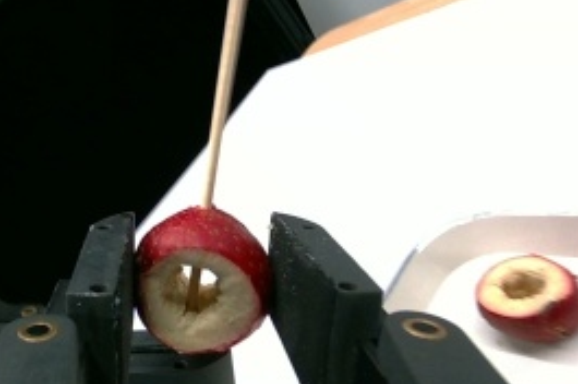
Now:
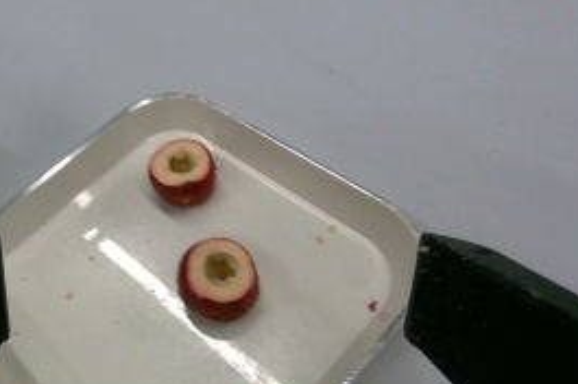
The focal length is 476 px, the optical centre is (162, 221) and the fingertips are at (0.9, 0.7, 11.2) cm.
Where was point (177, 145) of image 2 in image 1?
[503, 267]
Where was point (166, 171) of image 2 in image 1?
[505, 300]
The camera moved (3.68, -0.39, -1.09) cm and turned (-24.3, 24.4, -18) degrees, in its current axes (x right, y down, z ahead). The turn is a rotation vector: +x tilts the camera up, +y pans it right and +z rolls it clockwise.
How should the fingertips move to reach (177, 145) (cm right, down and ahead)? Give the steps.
Match in image 1: (503, 267)
Lens distortion: small
With the camera's turn undone = (503, 267) rotated by (24.3, -24.4, 18) degrees = (264, 130)
Shift in x = 264 - 177 = 87 px
Pixels from centre = 264 - 162 = 102 px
Depth = (focal length * move right - pixels from centre * move ahead) / shift = (476 * 3.68 - 102 * (-1.09)) / 87 = (1751.68 - (-111.18)) / 87 = 1862.86 / 87 = 21.4 cm
Right of the camera = (x - centre x) * depth / focal length = (177 - 162) * 21.4 / 476 = 0.7 cm
Down from the camera = (y - centre y) * depth / focal length = (145 - 221) * 21.4 / 476 = -3.4 cm
Offset = (right, down, depth) - fingertips = (0.7, -3.4, 21.4) - (0.9, 0.7, 11.2) = (-0.2, -4.1, 10.2) cm
If I closed now, would that point be between the fingertips? no
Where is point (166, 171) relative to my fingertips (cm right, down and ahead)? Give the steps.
Match in image 1: (505, 300)
Lens distortion: small
With the camera's turn undone = (505, 300) rotated by (24.3, -24.4, 18) degrees = (253, 156)
Shift in x = 253 - 166 = 87 px
Pixels from centre = 253 - 162 = 91 px
Depth = (focal length * move right - pixels from centre * move ahead) / shift = (476 * 3.68 - 91 * (-1.09)) / 87 = (1751.68 - (-99.19)) / 87 = 1850.87 / 87 = 21.3 cm
Right of the camera = (x - centre x) * depth / focal length = (166 - 162) * 21.3 / 476 = 0.2 cm
Down from the camera = (y - centre y) * depth / focal length = (171 - 221) * 21.3 / 476 = -2.2 cm
Offset = (right, down, depth) - fingertips = (0.2, -2.2, 21.3) - (0.9, 0.7, 11.2) = (-0.7, -2.9, 10.1) cm
If I closed now, would that point be between the fingertips? no
